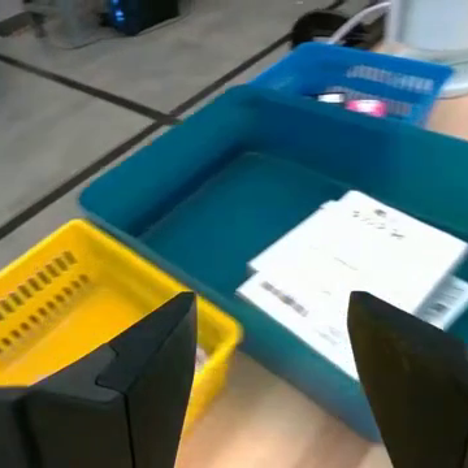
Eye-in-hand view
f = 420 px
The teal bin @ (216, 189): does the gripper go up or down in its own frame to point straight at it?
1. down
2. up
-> 1
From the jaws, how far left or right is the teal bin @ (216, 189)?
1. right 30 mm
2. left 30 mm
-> 2
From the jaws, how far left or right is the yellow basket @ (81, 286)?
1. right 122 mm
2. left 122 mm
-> 2
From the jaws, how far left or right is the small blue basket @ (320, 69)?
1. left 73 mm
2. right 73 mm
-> 2
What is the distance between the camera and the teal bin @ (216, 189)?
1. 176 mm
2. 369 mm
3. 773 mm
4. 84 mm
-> 2
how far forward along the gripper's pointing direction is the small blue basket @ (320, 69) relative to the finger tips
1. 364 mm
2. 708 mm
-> 1
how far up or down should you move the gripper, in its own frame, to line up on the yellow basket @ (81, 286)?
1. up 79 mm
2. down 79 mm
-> 2
